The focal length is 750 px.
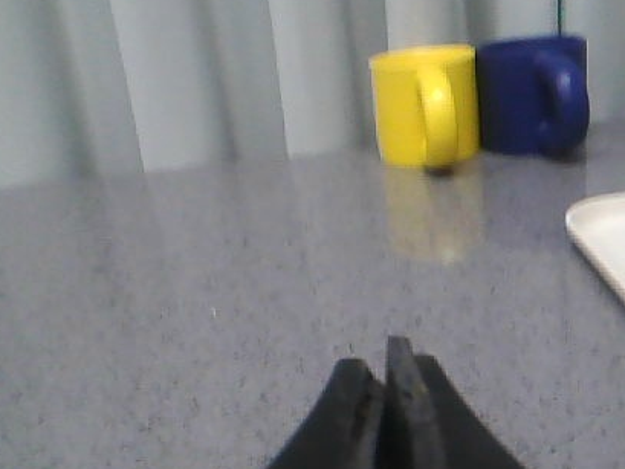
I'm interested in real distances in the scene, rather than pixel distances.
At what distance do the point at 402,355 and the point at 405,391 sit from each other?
0.015m

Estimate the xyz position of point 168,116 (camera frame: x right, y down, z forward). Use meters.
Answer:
(-0.131, -0.108, 0.708)

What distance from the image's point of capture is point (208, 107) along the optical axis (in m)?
0.711

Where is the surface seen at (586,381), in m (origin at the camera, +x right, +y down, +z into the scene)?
(0.108, 0.058, 0.289)

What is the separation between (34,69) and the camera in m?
0.702

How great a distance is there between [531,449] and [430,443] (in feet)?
0.612

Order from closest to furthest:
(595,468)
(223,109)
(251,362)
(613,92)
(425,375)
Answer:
1. (425,375)
2. (595,468)
3. (251,362)
4. (613,92)
5. (223,109)

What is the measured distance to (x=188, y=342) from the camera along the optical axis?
37.5cm

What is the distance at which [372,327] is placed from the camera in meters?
0.360

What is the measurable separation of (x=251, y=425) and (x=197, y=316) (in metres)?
0.112

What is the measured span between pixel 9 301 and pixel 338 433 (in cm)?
41.1

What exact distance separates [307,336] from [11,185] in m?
0.474

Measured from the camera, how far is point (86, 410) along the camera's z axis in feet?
1.086

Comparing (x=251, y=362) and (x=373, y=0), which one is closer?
(x=251, y=362)

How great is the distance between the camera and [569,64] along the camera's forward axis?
0.545 m

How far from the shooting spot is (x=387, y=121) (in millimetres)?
615

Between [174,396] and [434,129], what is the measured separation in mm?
306

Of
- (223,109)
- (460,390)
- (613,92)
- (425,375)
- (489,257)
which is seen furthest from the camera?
(223,109)

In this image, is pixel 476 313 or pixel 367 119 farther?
pixel 367 119

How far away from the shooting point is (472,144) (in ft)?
2.024

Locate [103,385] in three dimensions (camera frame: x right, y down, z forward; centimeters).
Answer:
(-9.3, 6.8, 34.9)

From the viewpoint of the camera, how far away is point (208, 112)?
712 mm

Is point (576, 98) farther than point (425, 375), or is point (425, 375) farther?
point (576, 98)
